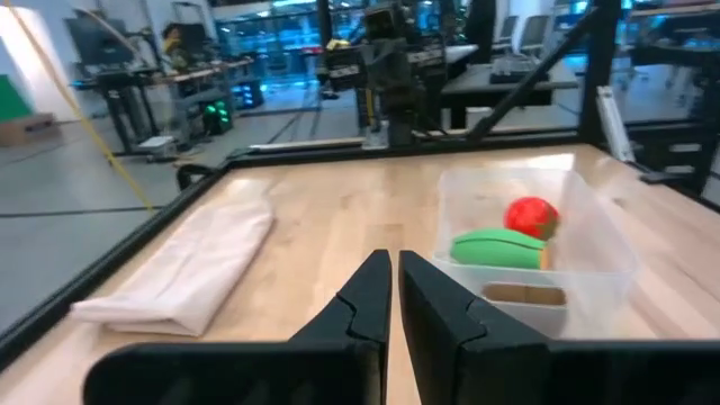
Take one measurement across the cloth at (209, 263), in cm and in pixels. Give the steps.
Real size ≈ 21.5 cm
Endpoints: (123, 330), (272, 216)
Size in the image = √((272 − 123)² + (330 − 216)²) = 188 px
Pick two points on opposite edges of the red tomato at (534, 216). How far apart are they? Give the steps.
Real size ≈ 5.1 cm
Endpoints: (509, 208), (557, 224)
Size in the image = √((557 − 509)² + (224 − 208)²) = 51 px
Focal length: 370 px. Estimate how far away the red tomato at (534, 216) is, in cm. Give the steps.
Distance = focal length × real size ÷ size in the image = 370 × 5.1 ÷ 51 = 37.0 cm
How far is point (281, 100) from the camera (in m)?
4.634
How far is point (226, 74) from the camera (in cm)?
443.9
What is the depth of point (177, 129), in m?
3.934
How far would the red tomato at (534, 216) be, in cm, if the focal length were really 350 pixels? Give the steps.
Distance = focal length × real size ÷ size in the image = 350 × 5.1 ÷ 51 = 35.0 cm
